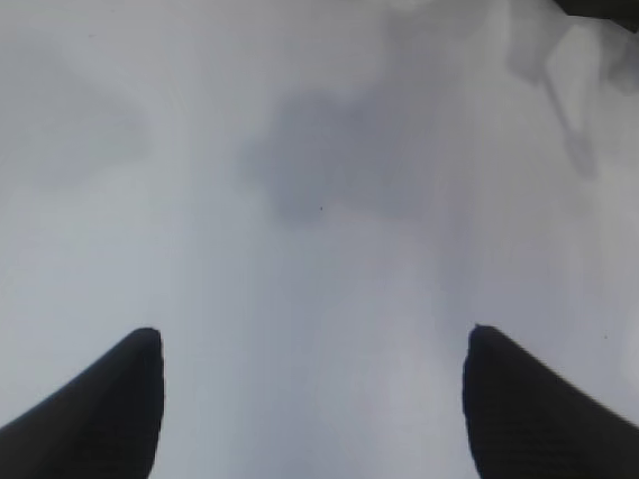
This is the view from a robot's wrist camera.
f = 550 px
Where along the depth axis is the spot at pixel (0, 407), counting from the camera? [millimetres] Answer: 242 mm
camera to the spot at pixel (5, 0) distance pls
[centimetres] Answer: 23.4 cm
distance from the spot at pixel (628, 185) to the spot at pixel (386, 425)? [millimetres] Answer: 195 mm
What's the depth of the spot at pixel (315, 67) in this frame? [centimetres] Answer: 27.3 cm
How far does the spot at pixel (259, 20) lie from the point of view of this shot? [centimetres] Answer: 26.4 cm
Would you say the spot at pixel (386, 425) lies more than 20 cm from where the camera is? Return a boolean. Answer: True
